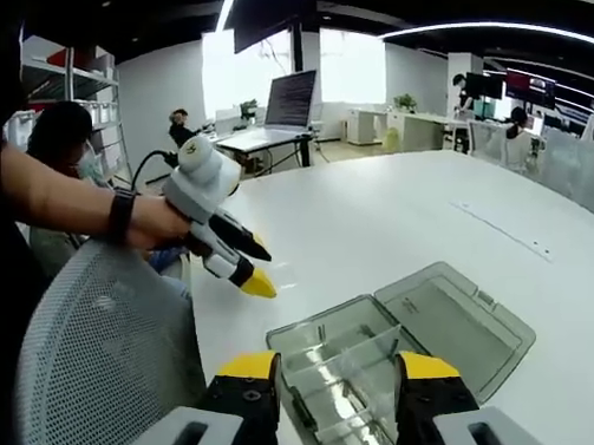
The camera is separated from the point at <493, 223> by 0.42 meters.
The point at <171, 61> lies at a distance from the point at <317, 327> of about 4.96 meters.
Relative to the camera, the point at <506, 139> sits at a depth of 1.42 meters.
